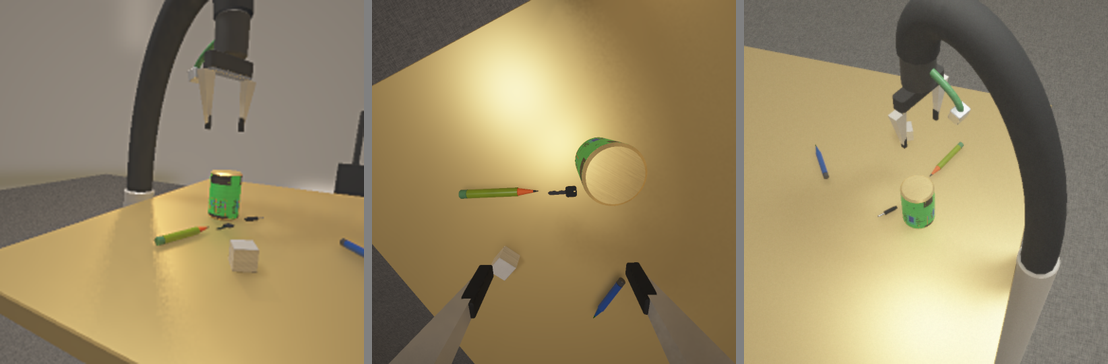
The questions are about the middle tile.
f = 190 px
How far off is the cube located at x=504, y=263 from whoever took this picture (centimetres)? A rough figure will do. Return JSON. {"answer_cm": 33}
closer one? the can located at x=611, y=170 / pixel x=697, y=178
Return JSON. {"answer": "can located at x=611, y=170"}
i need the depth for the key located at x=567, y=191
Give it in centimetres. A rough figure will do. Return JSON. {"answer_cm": 32}
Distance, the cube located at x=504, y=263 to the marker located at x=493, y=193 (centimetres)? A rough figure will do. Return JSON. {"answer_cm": 13}
